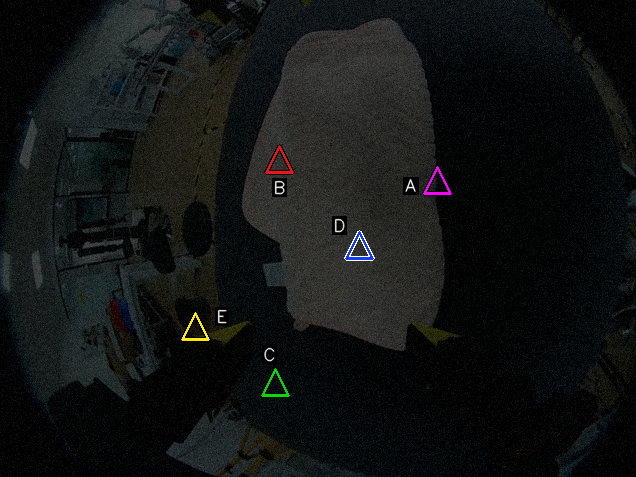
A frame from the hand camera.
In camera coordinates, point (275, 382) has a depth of 308 mm.
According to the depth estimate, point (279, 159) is 215 mm from the camera.
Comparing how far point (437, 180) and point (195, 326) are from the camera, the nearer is point (437, 180).
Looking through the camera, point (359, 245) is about 183 mm away.
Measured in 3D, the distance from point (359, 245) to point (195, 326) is 2428 mm.
